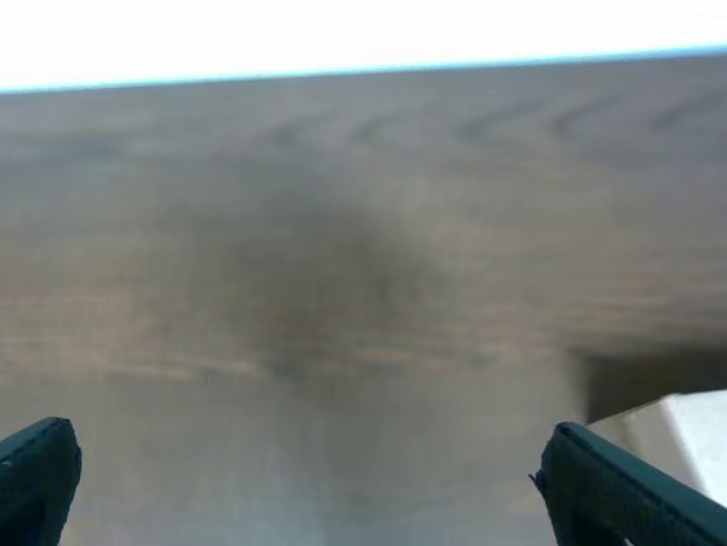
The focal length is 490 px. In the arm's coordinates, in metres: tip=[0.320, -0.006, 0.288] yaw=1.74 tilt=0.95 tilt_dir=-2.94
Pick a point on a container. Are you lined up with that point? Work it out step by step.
Container: at (712, 429)
Spot straight below the gripper: (320, 513)
Gap right in the image ≈ 0.220 m
Gap up in the image ≈ 0.039 m
Image right, in the arm's axes = (cos(yaw), sin(yaw)) = (cos(1.74), sin(1.74)) = (-0.168, 0.986)
Image up, in the arm's axes = (-sin(yaw), cos(yaw)) = (-0.986, -0.168)
Move = gap right × image right + gap up × image up = 0.220 × (-0.168, 0.986) + 0.039 × (-0.986, -0.168) = (-0.075, 0.210) m
Target = tip + move = (0.320, -0.006) + (-0.075, 0.210) = (0.245, 0.204) m
Length of the move = √((-0.075)² + 0.210²) = 0.223 m
Lined up (within 0.02 m)? 0.223 ≥ 0.02, so no
